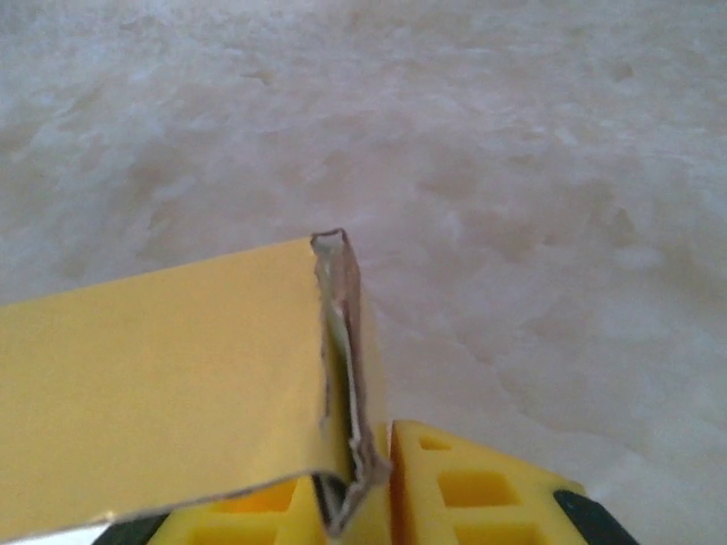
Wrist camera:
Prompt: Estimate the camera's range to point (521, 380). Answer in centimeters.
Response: 16.8 cm.

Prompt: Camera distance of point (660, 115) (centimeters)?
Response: 23.1 cm.

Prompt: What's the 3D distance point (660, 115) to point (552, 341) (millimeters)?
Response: 148 mm.

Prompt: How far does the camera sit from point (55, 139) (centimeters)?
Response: 30.1 cm.

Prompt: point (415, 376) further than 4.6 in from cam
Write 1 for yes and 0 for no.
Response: 1

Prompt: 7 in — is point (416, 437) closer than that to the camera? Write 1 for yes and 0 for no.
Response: 1

